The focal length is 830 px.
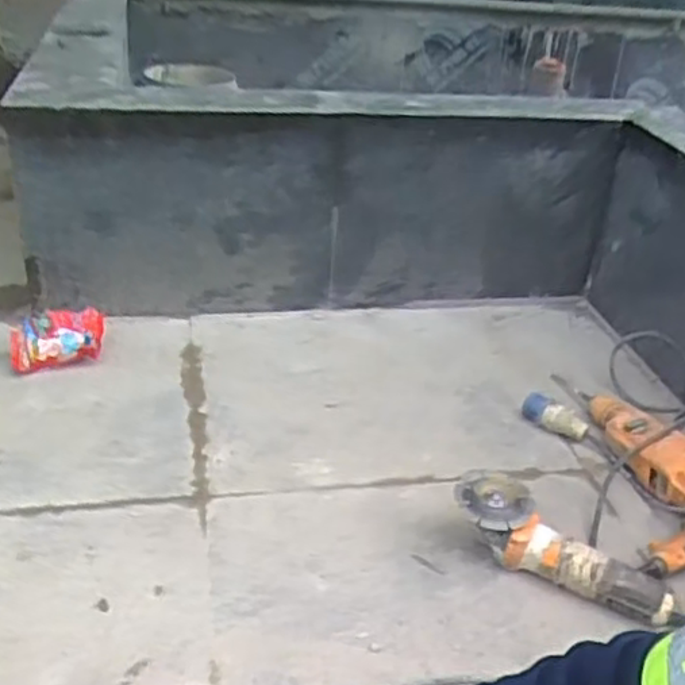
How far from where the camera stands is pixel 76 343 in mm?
1504

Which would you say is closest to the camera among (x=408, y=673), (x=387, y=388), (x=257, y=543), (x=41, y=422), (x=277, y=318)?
(x=408, y=673)

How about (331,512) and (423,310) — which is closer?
(331,512)

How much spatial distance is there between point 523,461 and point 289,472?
0.388 m

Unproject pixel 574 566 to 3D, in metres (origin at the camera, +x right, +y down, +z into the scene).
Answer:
(0.304, 0.294, 1.071)

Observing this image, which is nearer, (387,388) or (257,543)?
(257,543)

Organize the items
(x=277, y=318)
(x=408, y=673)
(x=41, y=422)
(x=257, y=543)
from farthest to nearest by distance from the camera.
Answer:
(x=277, y=318) > (x=41, y=422) > (x=257, y=543) > (x=408, y=673)

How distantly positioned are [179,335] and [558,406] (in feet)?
2.410

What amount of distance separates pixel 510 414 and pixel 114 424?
696 millimetres

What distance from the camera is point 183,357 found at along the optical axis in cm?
155.2

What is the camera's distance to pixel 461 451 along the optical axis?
4.468ft

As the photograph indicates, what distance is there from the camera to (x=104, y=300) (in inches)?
65.84

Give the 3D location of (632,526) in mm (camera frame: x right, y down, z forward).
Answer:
(444, 281, 1249)

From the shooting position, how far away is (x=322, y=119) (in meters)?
1.606

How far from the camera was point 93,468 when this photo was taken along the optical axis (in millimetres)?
1292

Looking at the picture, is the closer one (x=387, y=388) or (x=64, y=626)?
(x=64, y=626)

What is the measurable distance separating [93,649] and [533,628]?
21.36 inches

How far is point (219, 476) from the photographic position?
1259 mm

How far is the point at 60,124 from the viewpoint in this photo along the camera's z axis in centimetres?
145.6

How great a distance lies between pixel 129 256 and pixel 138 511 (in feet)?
2.016

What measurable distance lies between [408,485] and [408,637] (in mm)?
301

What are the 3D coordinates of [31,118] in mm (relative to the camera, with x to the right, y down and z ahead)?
(-538, -388, 1449)

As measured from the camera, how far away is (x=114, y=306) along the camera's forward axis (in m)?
1.683
